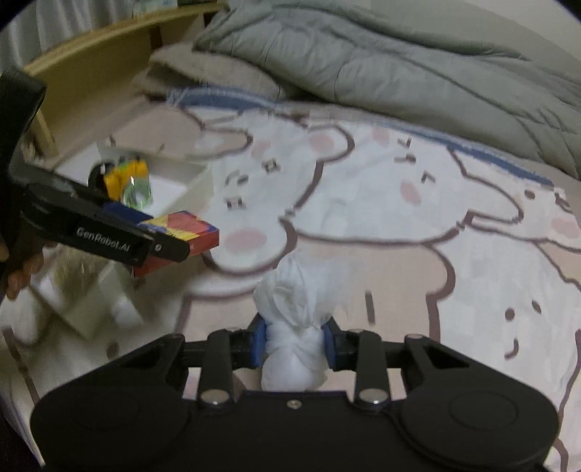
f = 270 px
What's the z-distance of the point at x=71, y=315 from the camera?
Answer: 18.5 cm.
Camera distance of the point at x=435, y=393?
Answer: 5.3 cm.
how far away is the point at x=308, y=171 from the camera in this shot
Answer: 38.9 cm.
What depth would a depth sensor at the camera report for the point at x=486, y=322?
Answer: 22.1 cm.
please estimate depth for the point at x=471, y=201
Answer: 33.7 cm.
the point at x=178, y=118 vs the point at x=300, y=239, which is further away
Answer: The point at x=178, y=118.
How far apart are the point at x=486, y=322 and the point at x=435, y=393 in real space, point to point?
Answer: 23.5 cm.
